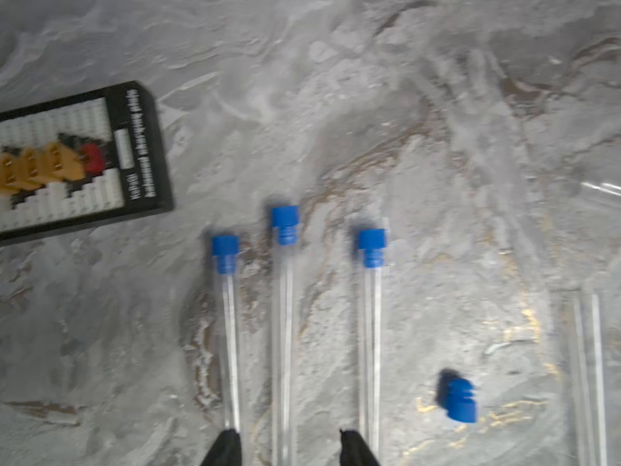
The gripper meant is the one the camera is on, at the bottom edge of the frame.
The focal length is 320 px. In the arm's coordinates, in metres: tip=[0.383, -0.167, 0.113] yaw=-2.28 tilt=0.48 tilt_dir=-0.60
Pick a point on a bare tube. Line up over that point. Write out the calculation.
Bare tube: at (591, 421)
Where the gripper would land: (303, 358)
Error right in the picture ~ 0.170 m
Error up in the picture ~ -0.034 m
Picture right, in the arm's axes = (cos(yaw), sin(yaw)) = (cos(-2.28), sin(-2.28)) = (-0.651, -0.759)
Picture up, in the arm's axes = (-sin(yaw), cos(yaw)) = (0.759, -0.651)
Move = error right * picture right + error up * picture up = 0.170 * (-0.651, -0.759) + (-0.034) * (0.759, -0.651) = (-0.136, -0.107) m
Goal = tip + move = (0.383, -0.167) + (-0.136, -0.107) = (0.247, -0.274) m
Distance to move = sqrt((-0.136)**2 + (-0.107)**2) = 0.173 m
Lined up before moving (within 0.02 m)? 0.173 >= 0.02, so no
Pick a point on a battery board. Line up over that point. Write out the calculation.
Battery board: at (39, 165)
Where the gripper would land: (303, 358)
Error right in the picture ~ -0.142 m
Error up in the picture ~ 0.104 m
Picture right, in the arm's axes = (cos(yaw), sin(yaw)) = (cos(-2.28), sin(-2.28)) = (-0.651, -0.759)
Picture up, in the arm's axes = (-sin(yaw), cos(yaw)) = (0.759, -0.651)
Move = error right * picture right + error up * picture up = -0.142 * (-0.651, -0.759) + 0.104 * (0.759, -0.651) = (0.171, 0.040) m
Goal = tip + move = (0.383, -0.167) + (0.171, 0.040) = (0.554, -0.127) m
Distance to move = sqrt(0.171**2 + 0.040**2) = 0.176 m
Lined up before moving (within 0.02 m)? 0.176 >= 0.02, so no
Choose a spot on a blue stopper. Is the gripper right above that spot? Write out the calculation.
Blue stopper: at (284, 224)
Where the gripper would land: (303, 358)
Error right in the picture ~ -0.011 m
Error up in the picture ~ 0.075 m
Picture right, in the arm's axes = (cos(yaw), sin(yaw)) = (cos(-2.28), sin(-2.28)) = (-0.651, -0.759)
Picture up, in the arm's axes = (-sin(yaw), cos(yaw)) = (0.759, -0.651)
Move = error right * picture right + error up * picture up = -0.011 * (-0.651, -0.759) + 0.075 * (0.759, -0.651) = (0.064, -0.040) m
Goal = tip + move = (0.383, -0.167) + (0.064, -0.040) = (0.447, -0.207) m
Distance to move = sqrt(0.064**2 + (-0.040)**2) = 0.075 m
Lined up (within 0.02 m)? 0.075 >= 0.02, so no
